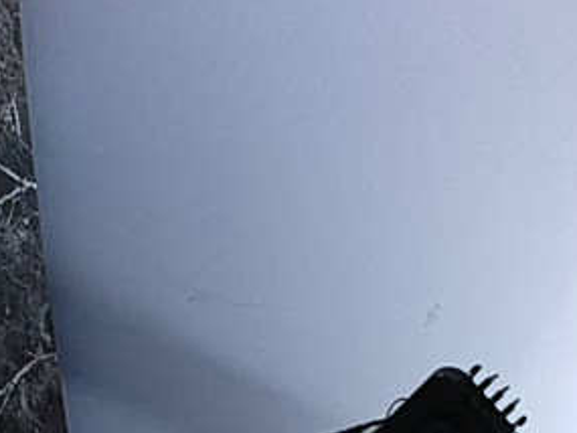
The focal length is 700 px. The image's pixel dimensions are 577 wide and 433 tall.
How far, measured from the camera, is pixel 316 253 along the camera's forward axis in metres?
0.74

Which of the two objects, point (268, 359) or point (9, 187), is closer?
point (9, 187)

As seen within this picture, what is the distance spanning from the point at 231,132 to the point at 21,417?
1.231 ft

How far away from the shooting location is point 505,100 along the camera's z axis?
2.453 feet

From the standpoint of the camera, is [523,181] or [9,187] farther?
[523,181]

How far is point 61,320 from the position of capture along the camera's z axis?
736 mm

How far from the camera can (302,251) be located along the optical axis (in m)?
0.74

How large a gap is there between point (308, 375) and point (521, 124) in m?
0.36

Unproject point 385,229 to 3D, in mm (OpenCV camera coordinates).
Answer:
(104, 13, 743)

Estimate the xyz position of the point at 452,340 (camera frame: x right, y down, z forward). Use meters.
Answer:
(0.178, 0.129, 0.728)

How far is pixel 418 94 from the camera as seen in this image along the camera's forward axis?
753 millimetres

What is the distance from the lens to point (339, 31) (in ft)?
2.50

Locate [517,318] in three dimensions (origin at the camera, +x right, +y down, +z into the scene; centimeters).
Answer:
(25.1, 10.4, 72.8)

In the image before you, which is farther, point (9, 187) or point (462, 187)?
point (462, 187)

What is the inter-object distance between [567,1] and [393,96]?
0.812ft

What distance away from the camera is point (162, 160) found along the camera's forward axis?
757mm

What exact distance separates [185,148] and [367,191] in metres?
0.20

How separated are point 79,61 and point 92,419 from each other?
1.353 feet

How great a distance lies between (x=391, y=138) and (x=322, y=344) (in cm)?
23.4

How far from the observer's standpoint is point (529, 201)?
73.7 centimetres

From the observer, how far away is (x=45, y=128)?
2.509 ft
